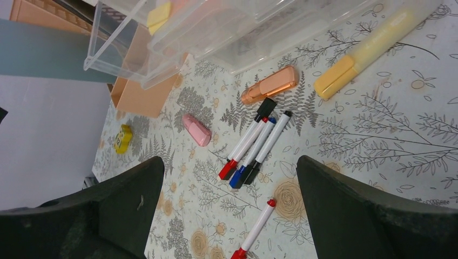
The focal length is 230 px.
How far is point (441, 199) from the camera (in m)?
0.172
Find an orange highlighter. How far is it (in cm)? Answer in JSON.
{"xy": [282, 81], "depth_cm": 27.9}
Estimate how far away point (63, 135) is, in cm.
76.3
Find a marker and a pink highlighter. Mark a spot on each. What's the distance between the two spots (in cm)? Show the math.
Marker: at (251, 170), depth ≈ 29.0 cm
Pink highlighter: at (201, 134), depth ≈ 37.2 cm
Gap across the image ≈ 8.5 cm
Depth gap = 37.2 − 29.0 = 8.2 cm
Distance = √(gap across the image² + depth gap²) = √(8.5² + 8.2²) = 11.8 cm
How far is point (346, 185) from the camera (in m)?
0.092
